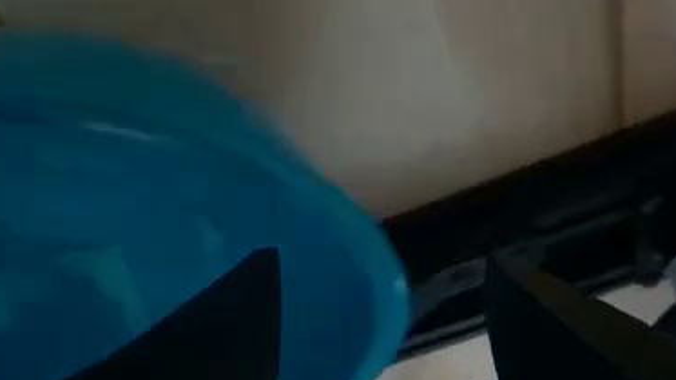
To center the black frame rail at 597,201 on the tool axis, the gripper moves 84 millimetres to the right and 27 millimetres down.
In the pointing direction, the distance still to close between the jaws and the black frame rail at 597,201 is 91 millimetres.
